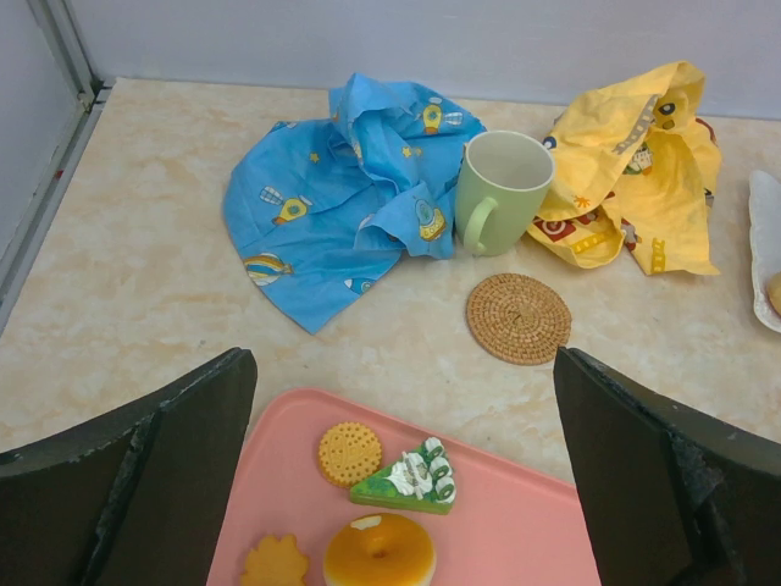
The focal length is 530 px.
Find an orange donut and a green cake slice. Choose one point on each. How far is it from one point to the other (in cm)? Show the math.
Orange donut: at (381, 554), depth ~ 32.3 cm
Green cake slice: at (414, 485), depth ~ 35.1 cm
Offset across the image ~ 3.9 cm
Depth offset = 35.1 - 32.3 = 2.8 cm
Total distance = sqrt(offset across the image**2 + depth offset**2) = sqrt(3.9**2 + 2.8**2) = 4.8 cm
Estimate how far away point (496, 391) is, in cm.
44.5
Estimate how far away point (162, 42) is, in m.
0.63
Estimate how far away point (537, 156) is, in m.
0.48
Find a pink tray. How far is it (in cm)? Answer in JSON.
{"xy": [510, 536], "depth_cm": 37.5}
